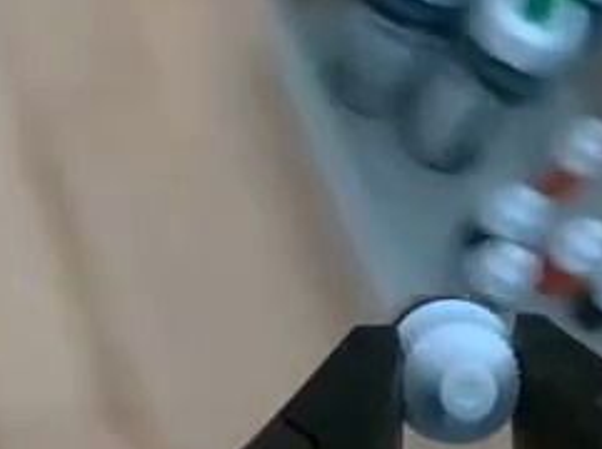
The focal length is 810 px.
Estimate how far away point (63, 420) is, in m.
0.269
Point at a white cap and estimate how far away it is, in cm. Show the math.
Position in the image: (450, 355)
Opposite edges: (452, 301), (465, 442)
Span in pixels = √((465 − 452)² + (442 − 301)²) = 142 px
True span ≈ 1.7 cm
Distance = focal length × true span ÷ span in pixels = 810 × 1.7 ÷ 142 = 9.7 cm
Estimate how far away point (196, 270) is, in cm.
29.5
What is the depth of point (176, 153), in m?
0.309
